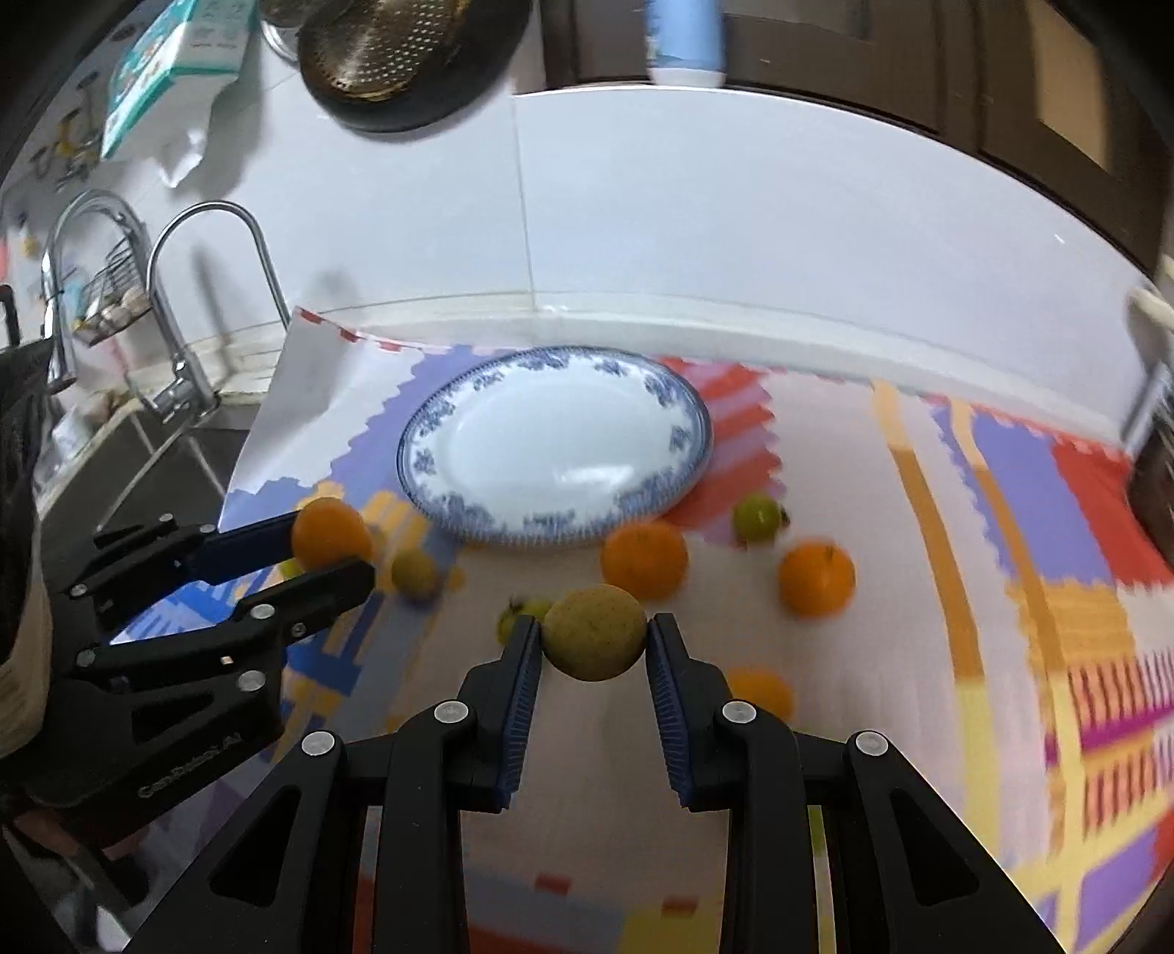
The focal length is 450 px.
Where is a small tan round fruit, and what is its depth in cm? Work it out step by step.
Pixel: (593, 634)
Opposite edges: (542, 632), (645, 632)
Size in pixels = 645 - 542 = 103 px
True size: about 2.6 cm
Distance from the camera = focal length * true size / size in pixels = 450 * 2.6 / 103 = 11.4 cm
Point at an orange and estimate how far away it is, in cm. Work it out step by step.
Pixel: (646, 558)
Opposite edges: (601, 560), (688, 560)
Size in pixels = 688 - 601 = 87 px
True size: about 4.0 cm
Distance from the camera = focal length * true size / size in pixels = 450 * 4.0 / 87 = 20.7 cm
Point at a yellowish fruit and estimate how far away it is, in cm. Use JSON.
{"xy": [417, 577], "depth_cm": 21.1}
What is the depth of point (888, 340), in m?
0.31
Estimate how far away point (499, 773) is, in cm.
6.7
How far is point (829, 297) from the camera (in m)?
0.30
